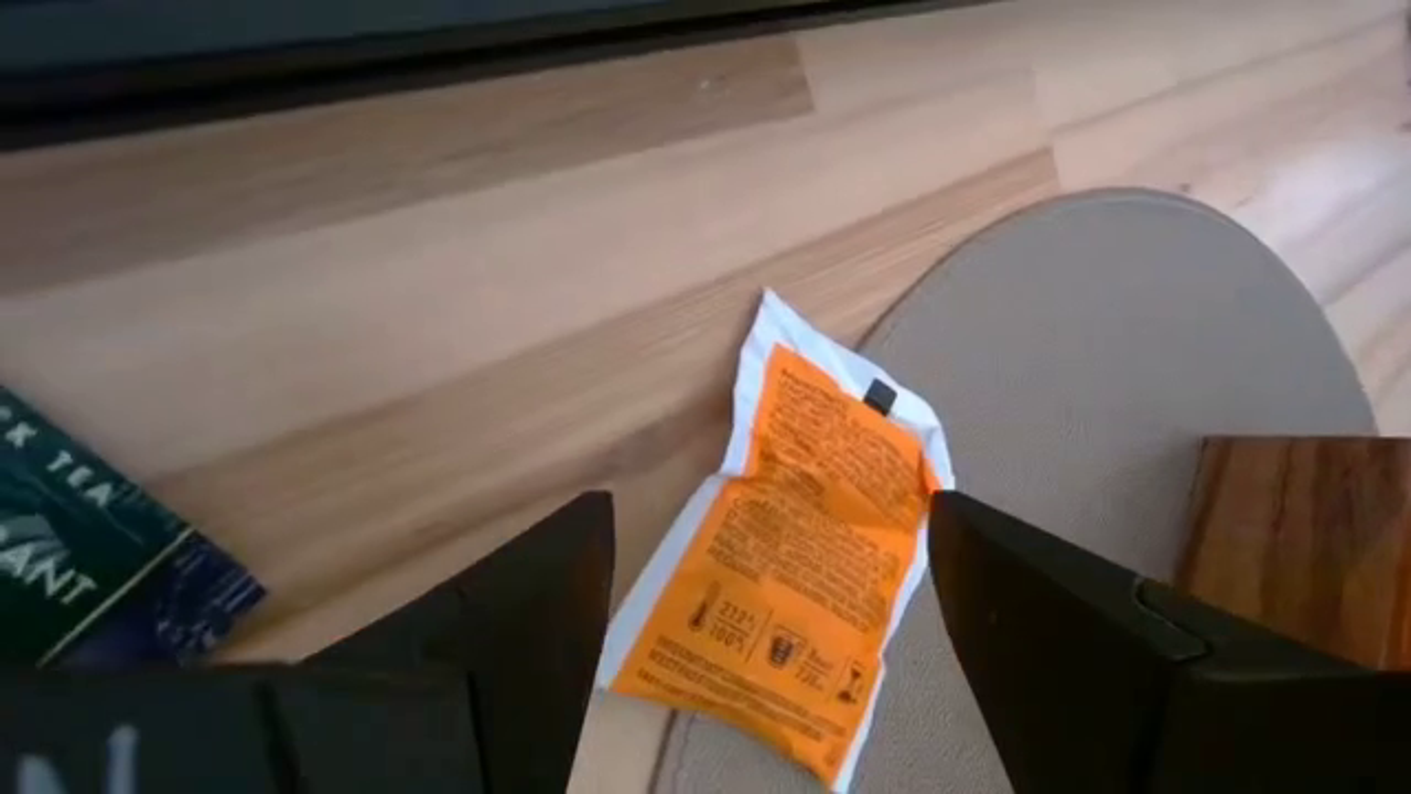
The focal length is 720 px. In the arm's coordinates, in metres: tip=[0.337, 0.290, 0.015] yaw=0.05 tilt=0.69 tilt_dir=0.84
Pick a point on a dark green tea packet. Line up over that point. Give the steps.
Dark green tea packet: pixel (89, 578)
Where the gripper would land: (728, 524)
Gap right in the picture ~ -0.085 m
Gap up in the picture ~ -0.004 m
Picture right, in the arm's axes = (cos(yaw), sin(yaw)) = (cos(0.05), sin(0.05)) = (0.999, 0.050)
Picture up, in the arm's axes = (-sin(yaw), cos(yaw)) = (-0.050, 0.999)
Move = gap right * picture right + gap up * picture up = -0.085 * (0.999, 0.050) + (-0.004) * (-0.050, 0.999) = (-0.085, -0.008) m
Target = tip + move = (0.337, 0.290) + (-0.085, -0.008) = (0.252, 0.282) m
Distance to move = sqrt((-0.085)**2 + (-0.008)**2) = 0.085 m
Already lined up (within 0.02 m)? 0.085 >= 0.02, so no
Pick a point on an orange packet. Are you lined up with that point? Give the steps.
Orange packet: pixel (799, 559)
Where the gripper would land: (728, 524)
Gap right in the picture ~ 0.016 m
Gap up in the picture ~ -0.006 m
Picture right, in the arm's axes = (cos(yaw), sin(yaw)) = (cos(0.05), sin(0.05)) = (0.999, 0.050)
Picture up, in the arm's axes = (-sin(yaw), cos(yaw)) = (-0.050, 0.999)
Move = gap right * picture right + gap up * picture up = 0.016 * (0.999, 0.050) + (-0.006) * (-0.050, 0.999) = (0.016, -0.005) m
Target = tip + move = (0.337, 0.290) + (0.016, -0.005) = (0.353, 0.285) m
Distance to move = sqrt(0.016**2 + (-0.005)**2) = 0.017 m
Lined up (within 0.02 m)? 0.017 < 0.02, so yes
